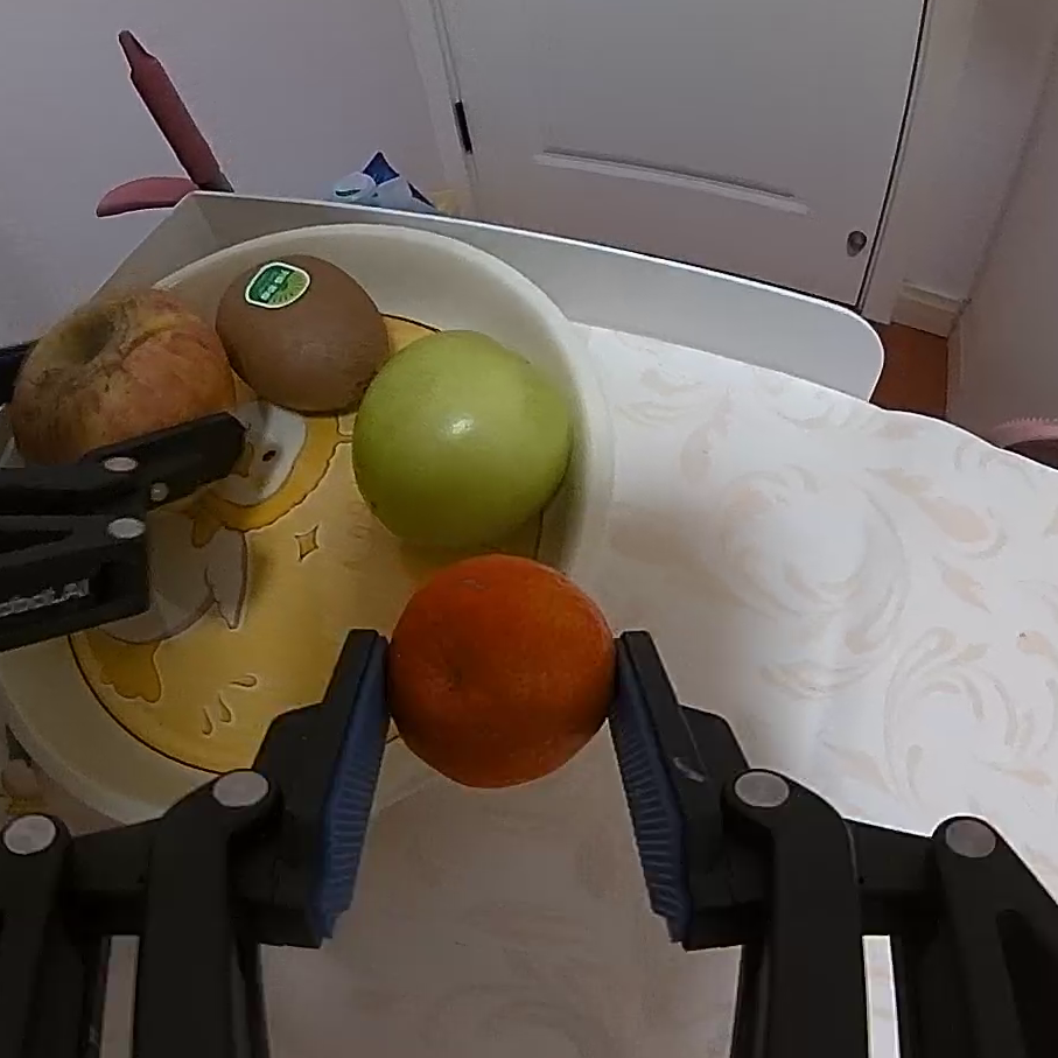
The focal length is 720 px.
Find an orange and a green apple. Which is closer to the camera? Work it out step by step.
Orange: at (501, 653), depth ≈ 10.7 cm
Green apple: at (462, 432), depth ≈ 16.4 cm
Depths: 10.7 < 16.4
Closer to the camera: orange
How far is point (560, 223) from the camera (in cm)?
134.1
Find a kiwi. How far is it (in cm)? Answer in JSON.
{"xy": [300, 327], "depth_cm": 20.5}
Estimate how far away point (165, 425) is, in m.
0.172
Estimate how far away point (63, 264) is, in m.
0.655
